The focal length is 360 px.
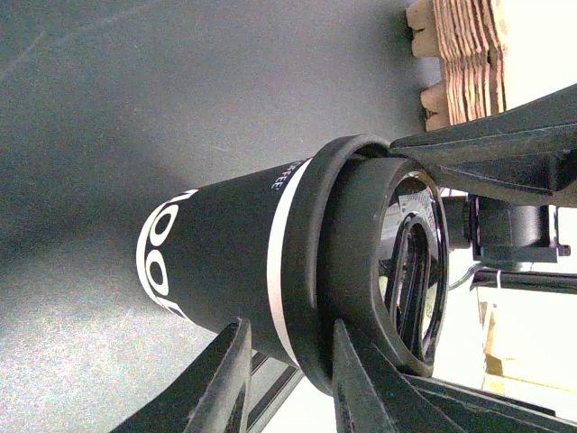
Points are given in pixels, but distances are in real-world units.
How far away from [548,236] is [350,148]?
1.048 ft

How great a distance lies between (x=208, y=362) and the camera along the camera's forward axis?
0.068m

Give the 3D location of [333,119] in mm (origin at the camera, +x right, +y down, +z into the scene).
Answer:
(38, -86, 308)

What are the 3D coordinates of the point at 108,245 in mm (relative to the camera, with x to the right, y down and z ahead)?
(-80, 12, 156)

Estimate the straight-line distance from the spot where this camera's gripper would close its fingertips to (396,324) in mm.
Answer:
34

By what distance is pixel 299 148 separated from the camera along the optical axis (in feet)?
0.881

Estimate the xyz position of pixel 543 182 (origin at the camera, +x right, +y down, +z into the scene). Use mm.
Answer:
(89, -13, 122)

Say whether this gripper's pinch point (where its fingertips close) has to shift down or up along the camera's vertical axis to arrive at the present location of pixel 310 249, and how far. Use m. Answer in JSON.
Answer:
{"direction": "up", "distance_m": 0.026}

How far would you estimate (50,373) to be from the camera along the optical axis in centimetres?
13.7

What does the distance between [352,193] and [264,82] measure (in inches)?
6.72

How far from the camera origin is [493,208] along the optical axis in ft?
1.156

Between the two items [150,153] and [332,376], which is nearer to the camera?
[332,376]

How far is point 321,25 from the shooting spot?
0.296 m

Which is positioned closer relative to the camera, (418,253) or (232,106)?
(418,253)

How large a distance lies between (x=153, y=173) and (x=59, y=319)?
75 millimetres

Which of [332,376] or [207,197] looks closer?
[332,376]

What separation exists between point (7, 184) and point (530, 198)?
7.48 inches

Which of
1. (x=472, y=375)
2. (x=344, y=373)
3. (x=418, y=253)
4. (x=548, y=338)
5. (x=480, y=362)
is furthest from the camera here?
(x=548, y=338)

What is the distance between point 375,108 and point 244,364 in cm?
34.5

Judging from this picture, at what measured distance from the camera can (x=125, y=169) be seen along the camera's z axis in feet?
0.533

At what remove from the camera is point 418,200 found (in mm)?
115

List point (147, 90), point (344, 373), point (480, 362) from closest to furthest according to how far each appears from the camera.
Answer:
point (344, 373) → point (147, 90) → point (480, 362)

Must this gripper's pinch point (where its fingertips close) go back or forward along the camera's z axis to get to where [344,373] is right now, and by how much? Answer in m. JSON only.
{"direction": "back", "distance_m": 0.021}

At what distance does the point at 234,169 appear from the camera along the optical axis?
0.709ft

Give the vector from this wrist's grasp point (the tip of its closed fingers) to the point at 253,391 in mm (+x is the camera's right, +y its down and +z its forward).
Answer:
(-24, 77, 129)

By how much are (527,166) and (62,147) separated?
0.580ft

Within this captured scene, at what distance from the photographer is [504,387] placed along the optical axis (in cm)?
292.9
